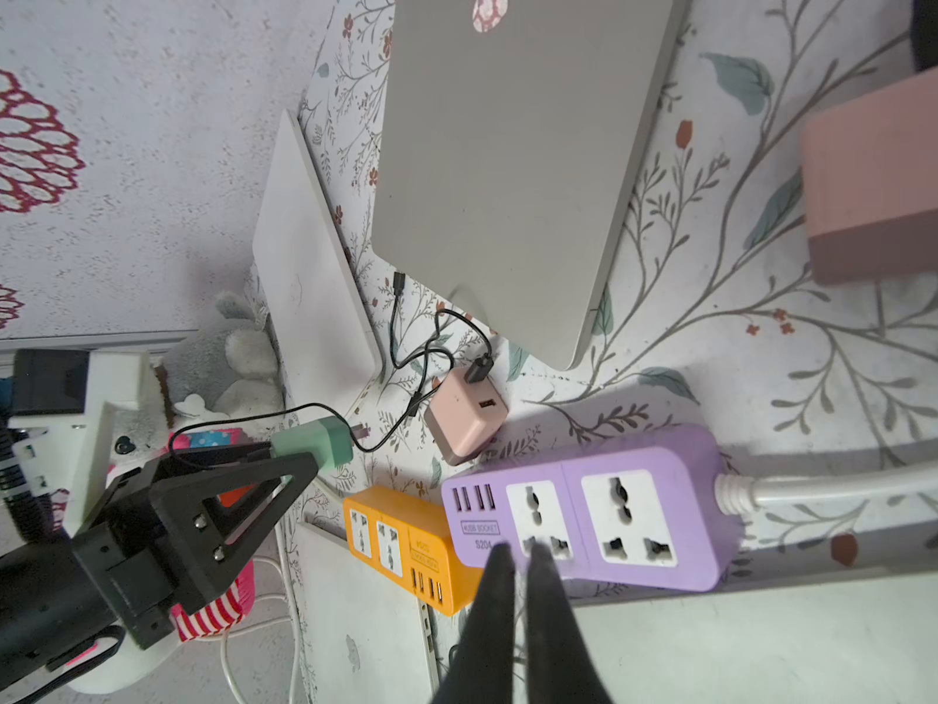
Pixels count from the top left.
- Gripper needs to go left or right to reach the charger? Format: JSON
- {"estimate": "left"}
- Gripper needs to go left or right to reach the purple power strip? Format: JSON
- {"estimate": "right"}
- Project the fingertip-to-purple power strip vector onto the approach axis: how long is it (inches)? Format: JSON
- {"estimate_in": 2.3}
